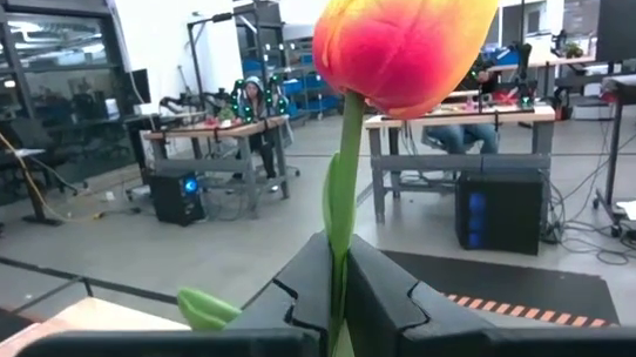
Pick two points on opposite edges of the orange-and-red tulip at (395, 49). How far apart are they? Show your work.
True span: about 4.0 cm
Edges: (312, 49), (479, 49)
Span in pixels = 479 - 312 = 167 px
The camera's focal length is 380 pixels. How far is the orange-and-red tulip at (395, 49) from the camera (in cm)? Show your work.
Distance = focal length * true span / span in pixels = 380 * 4.0 / 167 = 9.1 cm
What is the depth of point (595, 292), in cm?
187.4
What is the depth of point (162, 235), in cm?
327.0
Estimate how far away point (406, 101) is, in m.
0.092
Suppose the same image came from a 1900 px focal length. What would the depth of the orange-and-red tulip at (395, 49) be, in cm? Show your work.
Distance = focal length * true span / span in pixels = 1900 * 4.0 / 167 = 45.5 cm
